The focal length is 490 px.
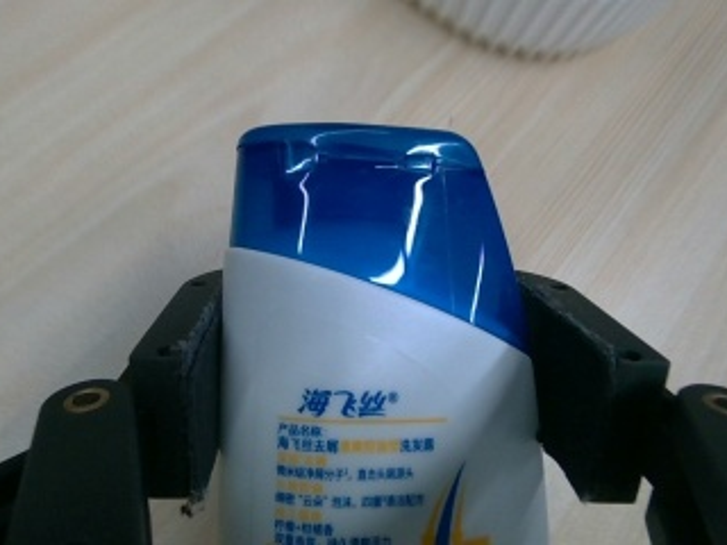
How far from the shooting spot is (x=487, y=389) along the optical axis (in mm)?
80

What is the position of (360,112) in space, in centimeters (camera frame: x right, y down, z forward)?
(-0.1, -5.6, 17.4)

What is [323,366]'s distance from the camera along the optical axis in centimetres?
7.5

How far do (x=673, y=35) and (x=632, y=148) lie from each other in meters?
0.064

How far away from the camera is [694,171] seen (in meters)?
0.191

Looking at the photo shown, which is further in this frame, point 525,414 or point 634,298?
point 634,298

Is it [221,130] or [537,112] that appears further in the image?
[537,112]

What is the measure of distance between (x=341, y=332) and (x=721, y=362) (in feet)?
0.502

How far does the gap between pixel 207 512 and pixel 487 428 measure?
69 millimetres

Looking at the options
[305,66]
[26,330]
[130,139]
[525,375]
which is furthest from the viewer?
[305,66]

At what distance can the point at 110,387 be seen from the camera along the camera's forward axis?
0.217 ft

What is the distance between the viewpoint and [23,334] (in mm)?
131

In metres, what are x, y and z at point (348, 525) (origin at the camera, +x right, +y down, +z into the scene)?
(-0.002, 0.038, 0.074)

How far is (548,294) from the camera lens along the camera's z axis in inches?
3.61

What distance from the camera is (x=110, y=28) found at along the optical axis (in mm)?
167

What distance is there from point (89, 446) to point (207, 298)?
0.036m

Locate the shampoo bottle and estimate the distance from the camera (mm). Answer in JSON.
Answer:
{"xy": [382, 375], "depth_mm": 75}

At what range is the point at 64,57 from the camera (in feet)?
0.525
